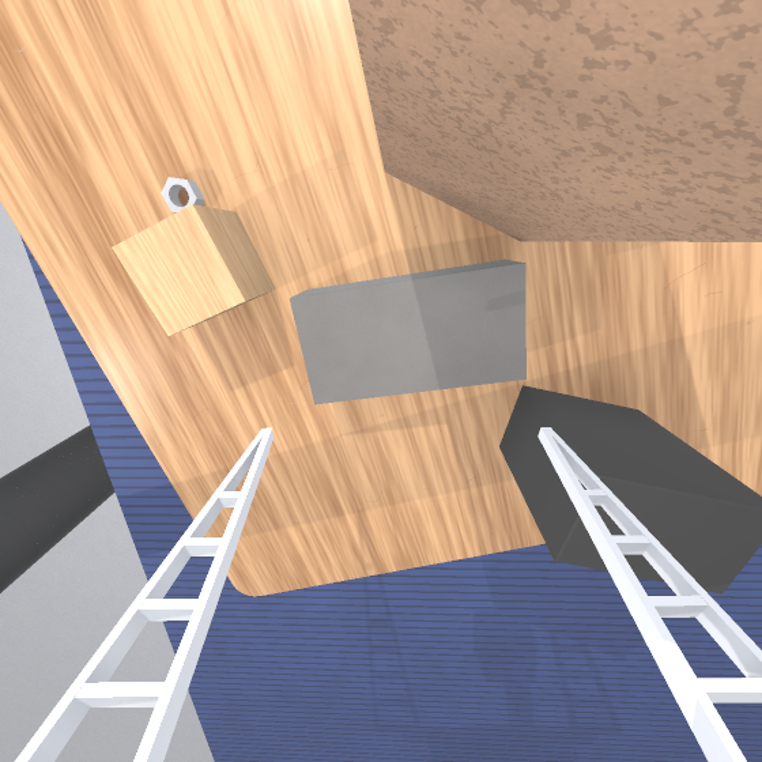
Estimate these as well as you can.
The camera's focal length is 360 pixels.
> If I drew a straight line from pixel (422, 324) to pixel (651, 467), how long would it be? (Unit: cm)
about 11.6 centimeters
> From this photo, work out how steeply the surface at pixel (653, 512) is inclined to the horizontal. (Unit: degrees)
about 0°
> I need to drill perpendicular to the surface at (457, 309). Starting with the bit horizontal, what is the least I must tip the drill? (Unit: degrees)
about 90°
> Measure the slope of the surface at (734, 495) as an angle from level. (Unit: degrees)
about 90°
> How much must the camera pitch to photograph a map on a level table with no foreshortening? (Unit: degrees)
about 21°
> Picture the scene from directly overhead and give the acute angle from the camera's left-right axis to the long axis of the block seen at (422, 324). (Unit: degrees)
about 9°
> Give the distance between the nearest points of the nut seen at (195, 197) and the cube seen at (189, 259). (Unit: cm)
about 0.7 centimeters
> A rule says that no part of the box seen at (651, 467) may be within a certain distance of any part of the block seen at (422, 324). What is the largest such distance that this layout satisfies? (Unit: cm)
about 2.0 centimeters
